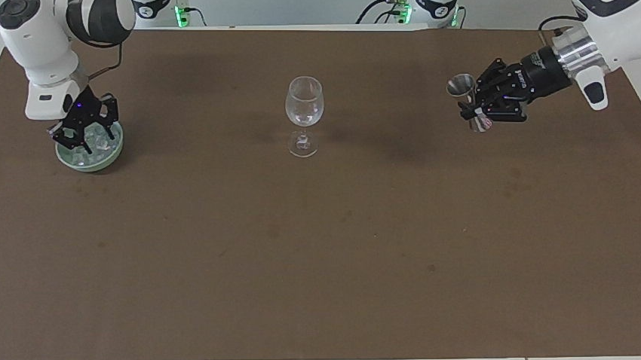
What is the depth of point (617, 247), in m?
0.91
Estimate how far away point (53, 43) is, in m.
0.74
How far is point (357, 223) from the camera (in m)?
0.93
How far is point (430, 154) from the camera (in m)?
1.03
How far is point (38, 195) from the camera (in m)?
0.95
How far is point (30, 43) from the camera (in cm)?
71.6
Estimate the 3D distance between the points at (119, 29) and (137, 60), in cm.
39.2
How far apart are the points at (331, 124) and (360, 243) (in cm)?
28.8
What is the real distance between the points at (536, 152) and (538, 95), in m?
0.34
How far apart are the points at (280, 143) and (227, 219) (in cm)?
21.0
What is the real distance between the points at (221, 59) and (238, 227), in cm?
45.7
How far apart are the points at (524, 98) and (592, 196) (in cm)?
39.5
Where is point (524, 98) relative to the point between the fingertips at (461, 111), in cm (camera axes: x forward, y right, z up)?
-8.8, 7.1, 2.1
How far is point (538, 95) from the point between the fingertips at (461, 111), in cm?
13.1
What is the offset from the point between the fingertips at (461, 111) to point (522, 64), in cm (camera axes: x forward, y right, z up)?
-8.6, 6.9, 7.6
